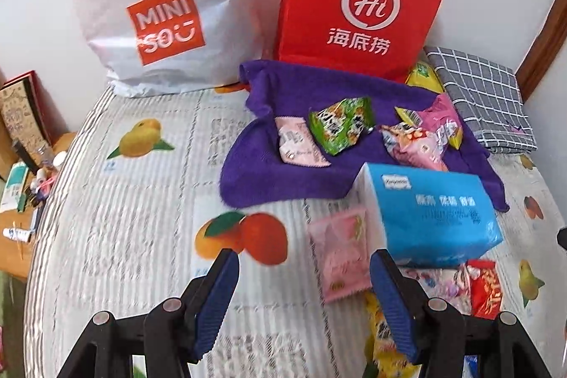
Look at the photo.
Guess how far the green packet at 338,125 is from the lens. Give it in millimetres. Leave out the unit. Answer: 285
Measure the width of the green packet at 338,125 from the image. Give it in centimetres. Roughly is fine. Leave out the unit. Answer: 7
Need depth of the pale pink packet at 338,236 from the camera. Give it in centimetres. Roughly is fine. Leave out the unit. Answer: 21
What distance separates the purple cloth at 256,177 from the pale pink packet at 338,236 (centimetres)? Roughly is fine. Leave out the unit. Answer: 9
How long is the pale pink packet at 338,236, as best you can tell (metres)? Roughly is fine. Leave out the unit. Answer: 0.07
